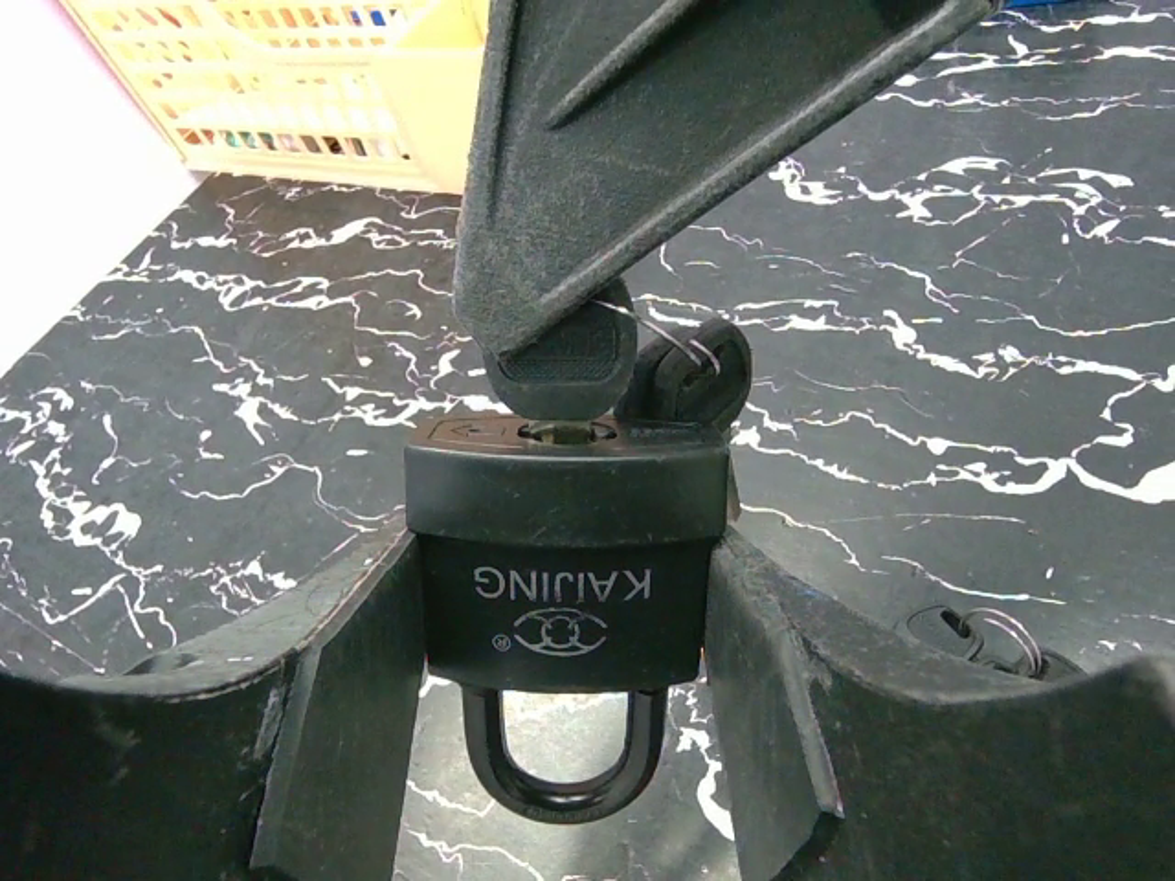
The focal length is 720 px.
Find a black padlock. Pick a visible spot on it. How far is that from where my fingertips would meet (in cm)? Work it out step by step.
Where the fingertips would meet: at (565, 537), depth ≈ 14.9 cm
Black padlock: at (564, 551), depth ≈ 12.2 cm
Forward = object depth − fingertip depth = 12.2 − 14.9 = -2.7 cm
Right of the fingertips ≈ 0.0 cm
Down from the fingertips ≈ -0.1 cm
Distance = √(forward² + right² + down²) = √((-2.7)² + 0.0² + (-0.1)²) = 2.7 cm
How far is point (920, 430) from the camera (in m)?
0.270
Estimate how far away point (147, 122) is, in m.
0.521
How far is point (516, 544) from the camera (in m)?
0.121
